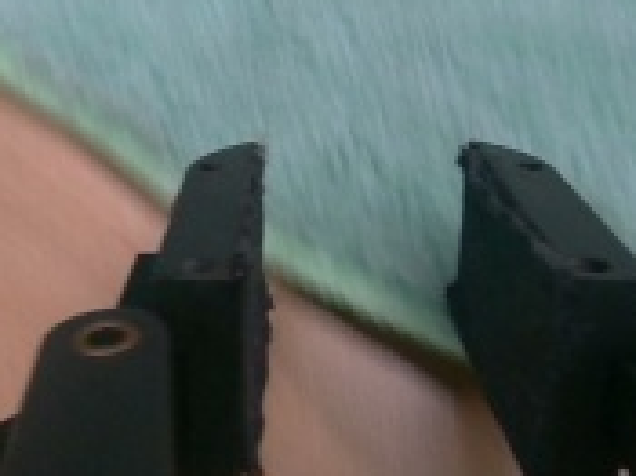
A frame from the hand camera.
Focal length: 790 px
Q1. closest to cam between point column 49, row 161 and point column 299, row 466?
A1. Point column 299, row 466

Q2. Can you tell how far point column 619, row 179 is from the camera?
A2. About 12.1 centimeters

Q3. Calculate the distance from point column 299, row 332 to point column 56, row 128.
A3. About 5.5 centimeters

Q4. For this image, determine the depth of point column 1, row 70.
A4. About 13.7 centimeters

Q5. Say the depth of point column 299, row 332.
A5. About 11.4 centimeters

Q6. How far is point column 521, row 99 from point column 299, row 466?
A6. About 6.7 centimeters

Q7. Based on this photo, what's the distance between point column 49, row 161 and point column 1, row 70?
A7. About 2.3 centimeters

